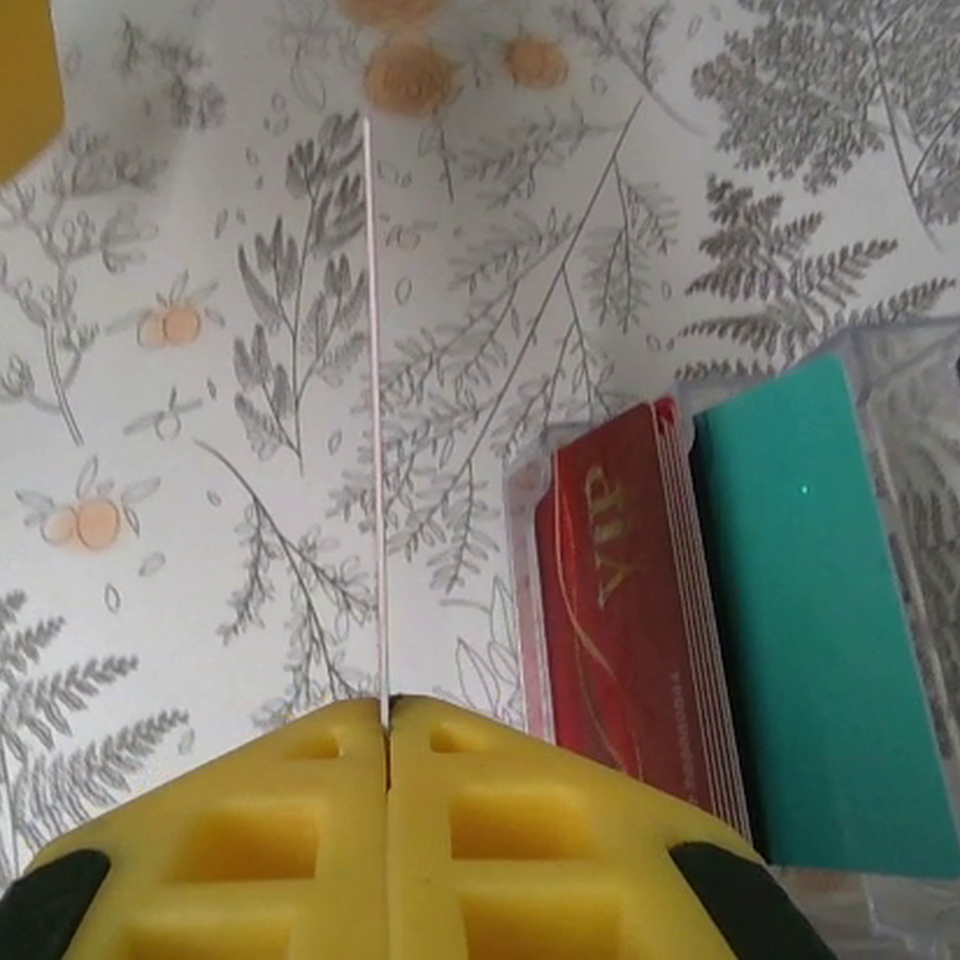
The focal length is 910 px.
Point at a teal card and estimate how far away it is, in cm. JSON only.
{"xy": [835, 714], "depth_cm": 15.0}
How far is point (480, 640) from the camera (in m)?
0.214
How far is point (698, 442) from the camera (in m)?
0.186
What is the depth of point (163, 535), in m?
0.226
